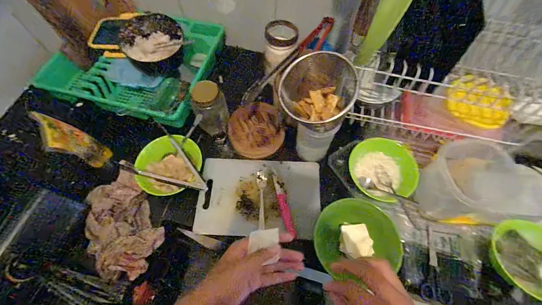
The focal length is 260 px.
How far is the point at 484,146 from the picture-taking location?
61.4cm

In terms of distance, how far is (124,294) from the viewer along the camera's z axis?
0.555 meters

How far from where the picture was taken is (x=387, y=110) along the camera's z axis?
697mm

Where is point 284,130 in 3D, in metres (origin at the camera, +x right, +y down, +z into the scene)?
(0.034, -0.058, 0.676)

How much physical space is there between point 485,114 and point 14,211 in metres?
1.018

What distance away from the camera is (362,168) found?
0.623 metres

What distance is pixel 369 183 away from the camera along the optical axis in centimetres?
59.1

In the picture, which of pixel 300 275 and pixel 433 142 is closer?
pixel 300 275

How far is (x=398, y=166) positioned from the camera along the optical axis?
2.044 ft

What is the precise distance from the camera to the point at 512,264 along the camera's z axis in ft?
1.788

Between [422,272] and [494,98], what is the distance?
0.444 meters

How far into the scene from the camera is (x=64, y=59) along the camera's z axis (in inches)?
29.23

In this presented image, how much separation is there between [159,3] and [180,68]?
18.0 cm

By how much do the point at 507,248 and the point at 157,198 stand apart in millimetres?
773

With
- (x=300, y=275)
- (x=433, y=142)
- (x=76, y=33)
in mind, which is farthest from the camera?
(x=76, y=33)

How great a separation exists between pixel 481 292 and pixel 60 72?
1.187 metres

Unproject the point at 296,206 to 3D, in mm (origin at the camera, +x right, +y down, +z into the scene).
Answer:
(61, 129, 623)

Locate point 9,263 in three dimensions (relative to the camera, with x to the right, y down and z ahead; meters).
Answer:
(-0.499, 0.213, 0.501)

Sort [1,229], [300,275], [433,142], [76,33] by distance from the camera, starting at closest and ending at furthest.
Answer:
[300,275] → [1,229] → [433,142] → [76,33]

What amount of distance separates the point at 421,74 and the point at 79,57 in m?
0.884

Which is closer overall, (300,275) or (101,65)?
(300,275)

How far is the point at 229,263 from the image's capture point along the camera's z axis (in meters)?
0.385

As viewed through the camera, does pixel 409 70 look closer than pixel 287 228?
Yes
